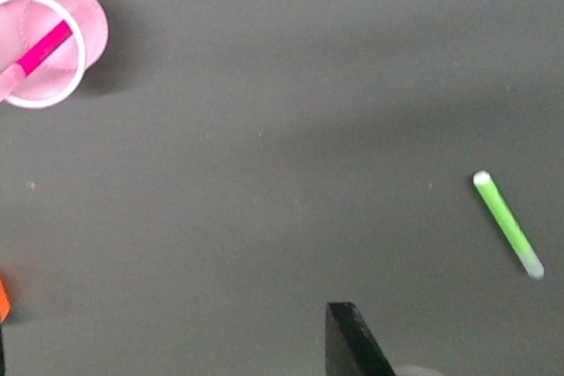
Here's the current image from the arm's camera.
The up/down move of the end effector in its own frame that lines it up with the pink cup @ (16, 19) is 5 inches up.
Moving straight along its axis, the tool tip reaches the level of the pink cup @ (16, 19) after 13 inches.
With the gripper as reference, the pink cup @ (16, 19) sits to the left.
